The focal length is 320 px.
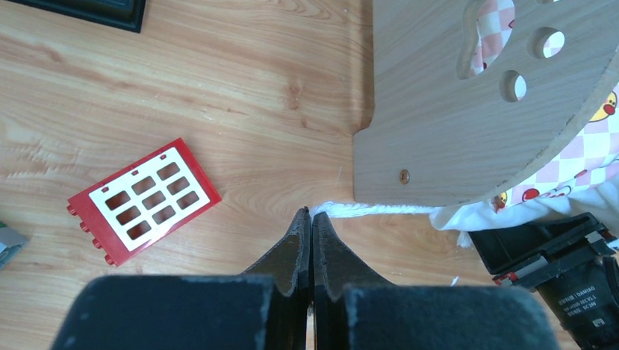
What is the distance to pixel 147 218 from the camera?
0.260 metres

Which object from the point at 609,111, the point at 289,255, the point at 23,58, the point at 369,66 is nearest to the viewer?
the point at 289,255

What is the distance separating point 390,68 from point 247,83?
0.465 feet

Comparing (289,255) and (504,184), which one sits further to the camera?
(504,184)

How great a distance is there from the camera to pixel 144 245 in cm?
25.8

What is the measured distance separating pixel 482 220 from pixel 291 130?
208 millimetres

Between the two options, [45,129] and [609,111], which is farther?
[45,129]

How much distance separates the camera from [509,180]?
0.532 ft

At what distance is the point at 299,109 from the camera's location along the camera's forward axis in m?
0.339

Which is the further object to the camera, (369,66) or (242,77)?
(369,66)

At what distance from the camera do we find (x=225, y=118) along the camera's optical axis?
1.037ft

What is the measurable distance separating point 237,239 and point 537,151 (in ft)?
0.828

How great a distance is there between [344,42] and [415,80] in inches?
5.88

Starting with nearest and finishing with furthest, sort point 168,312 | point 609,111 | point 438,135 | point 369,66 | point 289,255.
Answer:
1. point 168,312
2. point 289,255
3. point 438,135
4. point 609,111
5. point 369,66

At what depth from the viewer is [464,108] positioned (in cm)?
19.2

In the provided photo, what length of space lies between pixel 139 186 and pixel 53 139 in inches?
3.49

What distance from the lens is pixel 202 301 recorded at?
32 mm

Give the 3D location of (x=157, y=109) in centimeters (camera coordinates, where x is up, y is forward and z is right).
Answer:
(6.0, 29.8, -14.0)

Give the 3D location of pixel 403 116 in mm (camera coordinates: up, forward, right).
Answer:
(46, 252, 74)

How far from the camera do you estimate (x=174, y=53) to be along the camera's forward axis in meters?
0.305

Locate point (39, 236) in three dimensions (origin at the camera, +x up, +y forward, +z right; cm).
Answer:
(-5.1, 26.5, -22.1)

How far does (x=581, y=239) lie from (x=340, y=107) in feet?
0.827

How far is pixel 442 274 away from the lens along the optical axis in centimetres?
37.9
